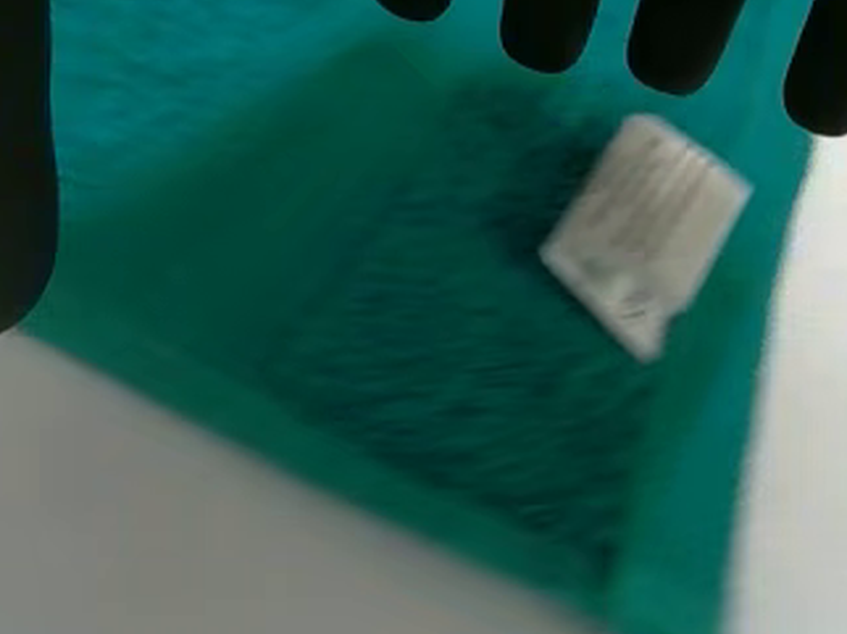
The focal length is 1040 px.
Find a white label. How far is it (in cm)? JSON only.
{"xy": [640, 235], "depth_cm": 16.7}
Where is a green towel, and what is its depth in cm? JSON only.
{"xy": [319, 188], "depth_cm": 16.1}
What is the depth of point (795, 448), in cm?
16.8
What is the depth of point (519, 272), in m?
0.165
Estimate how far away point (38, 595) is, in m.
0.109
